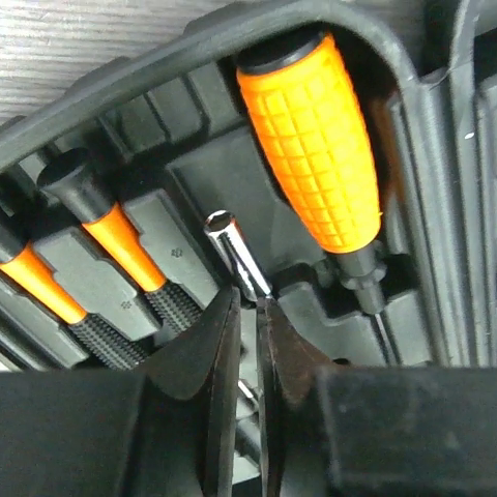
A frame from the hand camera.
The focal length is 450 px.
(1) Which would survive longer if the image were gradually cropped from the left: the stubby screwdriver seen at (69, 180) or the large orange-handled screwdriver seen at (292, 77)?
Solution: The large orange-handled screwdriver
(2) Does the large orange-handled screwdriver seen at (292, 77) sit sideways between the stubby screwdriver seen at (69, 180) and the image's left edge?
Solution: No
